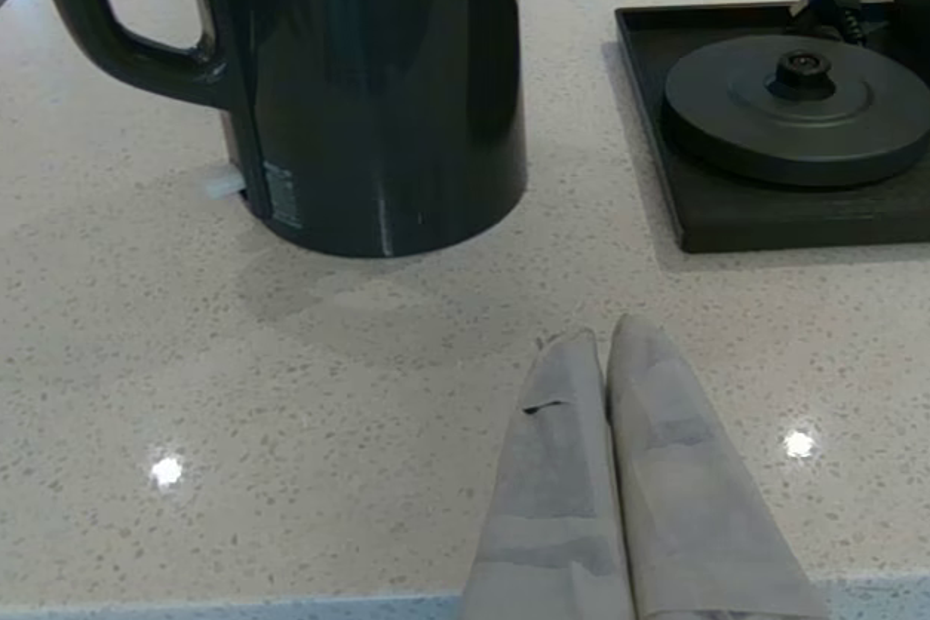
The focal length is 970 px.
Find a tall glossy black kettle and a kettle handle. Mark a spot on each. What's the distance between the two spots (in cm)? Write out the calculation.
Tall glossy black kettle: pixel (352, 63), depth ≈ 36.8 cm
Kettle handle: pixel (180, 73), depth ≈ 36.4 cm
Offset across the image ≈ 6.5 cm
Depth offset = 36.8 - 36.4 = 0.4 cm
Distance = sqrt(offset across the image^2 + depth offset^2) = sqrt(6.5^2 + 0.4^2) = 6.5 cm
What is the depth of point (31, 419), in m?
0.374
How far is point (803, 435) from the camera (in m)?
0.360
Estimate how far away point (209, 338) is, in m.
0.406
